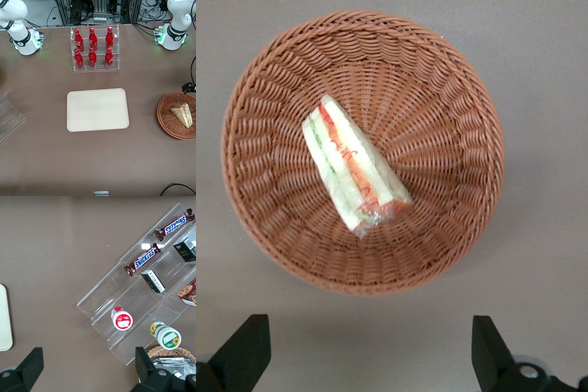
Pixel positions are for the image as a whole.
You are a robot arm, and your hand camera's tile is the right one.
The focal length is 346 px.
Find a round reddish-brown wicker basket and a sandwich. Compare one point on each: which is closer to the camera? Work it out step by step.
Round reddish-brown wicker basket: pixel (468, 116), depth ~ 35.4 cm
Sandwich: pixel (352, 165), depth ~ 30.9 cm
Depths: 30.9 < 35.4
Answer: sandwich
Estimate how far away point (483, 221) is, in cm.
36.6
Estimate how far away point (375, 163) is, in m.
0.310
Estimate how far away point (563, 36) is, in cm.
36.7
